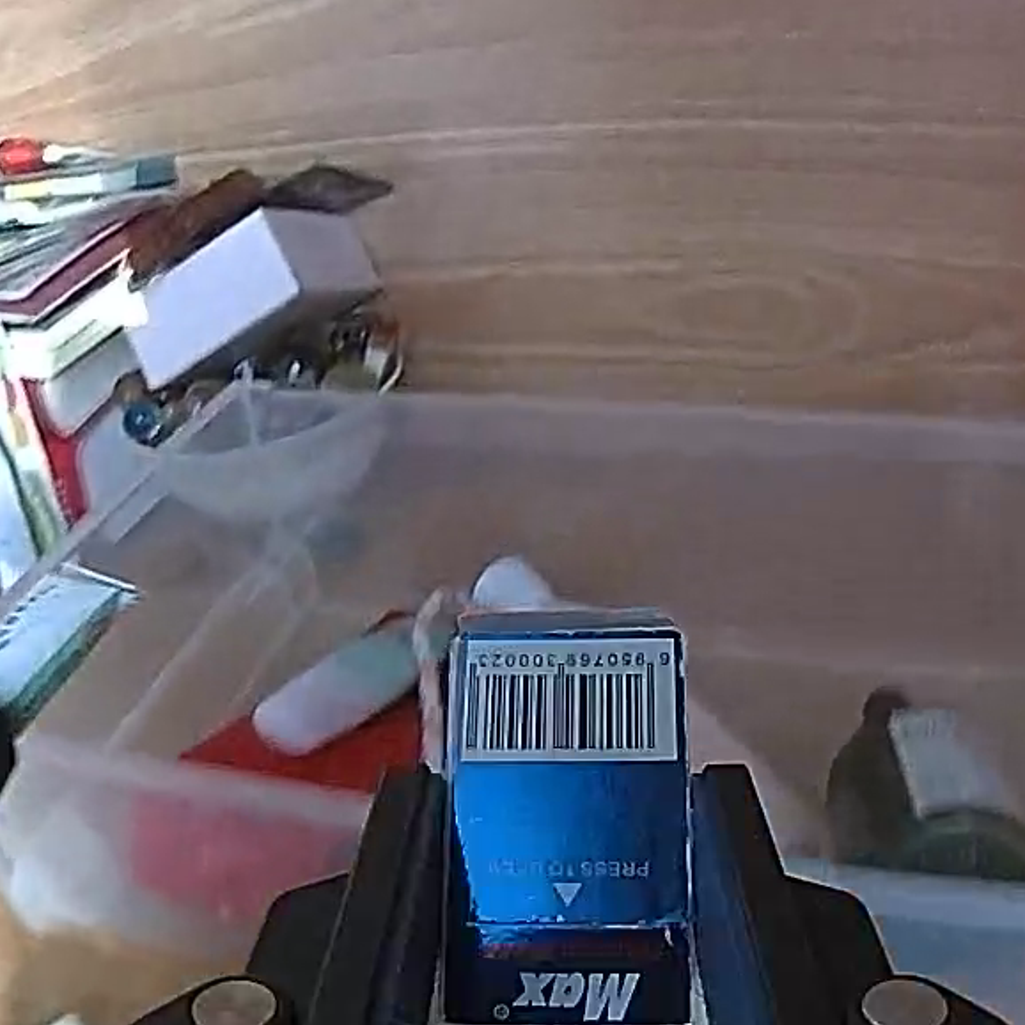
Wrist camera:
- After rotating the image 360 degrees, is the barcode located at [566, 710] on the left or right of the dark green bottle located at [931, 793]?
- Left.
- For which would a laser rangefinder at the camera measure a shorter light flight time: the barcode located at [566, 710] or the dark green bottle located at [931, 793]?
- The barcode.
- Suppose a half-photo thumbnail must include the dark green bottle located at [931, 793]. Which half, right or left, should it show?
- Right.
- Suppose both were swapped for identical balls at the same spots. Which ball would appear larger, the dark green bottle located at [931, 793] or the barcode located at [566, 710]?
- The barcode.
